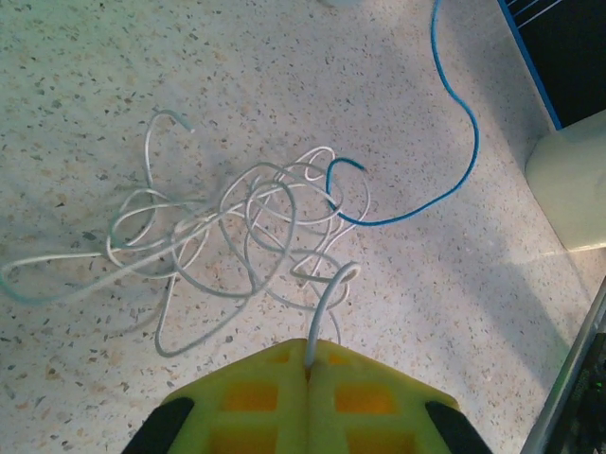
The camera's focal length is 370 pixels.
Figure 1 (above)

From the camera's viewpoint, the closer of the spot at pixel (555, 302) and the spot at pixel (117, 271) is the spot at pixel (117, 271).
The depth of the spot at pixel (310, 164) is 224 mm.
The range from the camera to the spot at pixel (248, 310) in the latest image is 178 mm.
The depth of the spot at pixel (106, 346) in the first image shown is 141 mm.
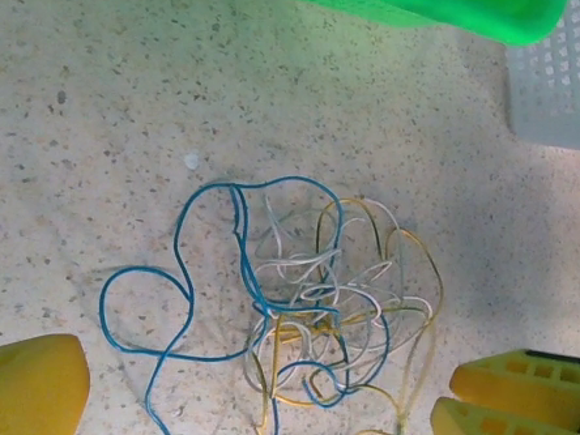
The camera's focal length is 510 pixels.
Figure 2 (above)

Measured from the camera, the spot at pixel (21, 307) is 212 mm away.
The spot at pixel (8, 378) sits 80 mm from the camera.
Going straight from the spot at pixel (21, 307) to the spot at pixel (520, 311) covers 364 mm.
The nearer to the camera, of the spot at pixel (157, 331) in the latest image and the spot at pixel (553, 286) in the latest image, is the spot at pixel (157, 331) in the latest image.
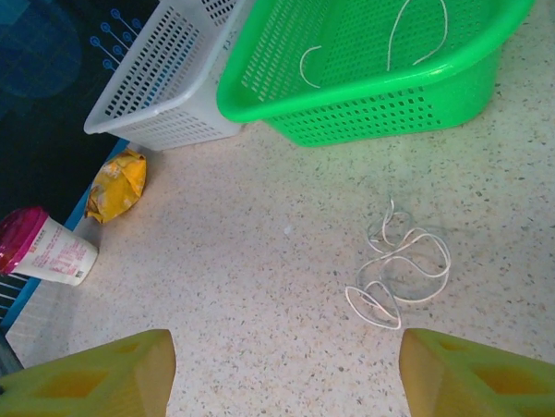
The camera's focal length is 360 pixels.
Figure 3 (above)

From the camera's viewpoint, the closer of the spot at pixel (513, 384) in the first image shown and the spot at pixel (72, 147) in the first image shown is the spot at pixel (72, 147) in the first image shown.
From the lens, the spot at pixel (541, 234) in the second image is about 438 mm away.
